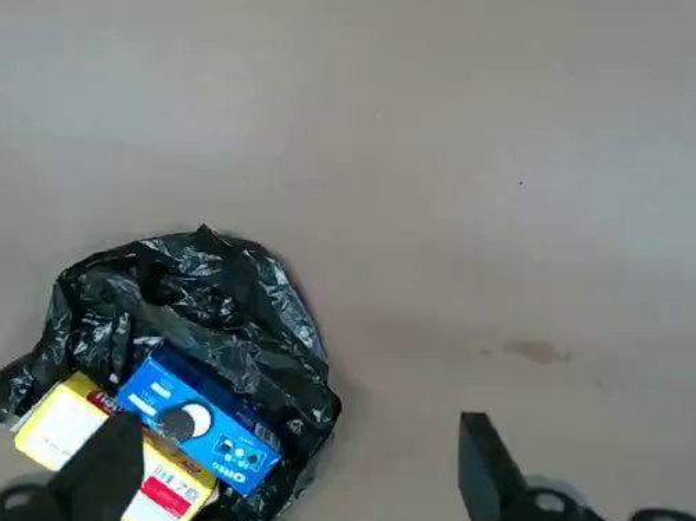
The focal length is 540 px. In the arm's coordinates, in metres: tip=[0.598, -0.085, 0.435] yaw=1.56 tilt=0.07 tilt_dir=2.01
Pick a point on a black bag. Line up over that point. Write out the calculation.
Black bag: at (208, 293)
Spot straight below the gripper: (306, 254)
Offset right in the picture ≈ -0.092 m
Offset up in the picture ≈ -0.027 m
Picture right, in the arm's axes = (cos(yaw), sin(yaw)) = (cos(1.56), sin(1.56)) = (0.011, 1.000)
Picture up, in the arm's axes = (-sin(yaw), cos(yaw)) = (-1.000, 0.011)
Move = offset right × picture right + offset up × picture up = -0.092 × (0.011, 1.000) + (-0.027) × (-1.000, 0.011) = (0.026, -0.092) m
Target = tip + move = (0.598, -0.085) + (0.026, -0.092) = (0.624, -0.177) m
Distance to move = √(0.026² + (-0.092)²) = 0.096 m
Lined up before moving (within 0.02 m)? 0.096 ≥ 0.02, so no
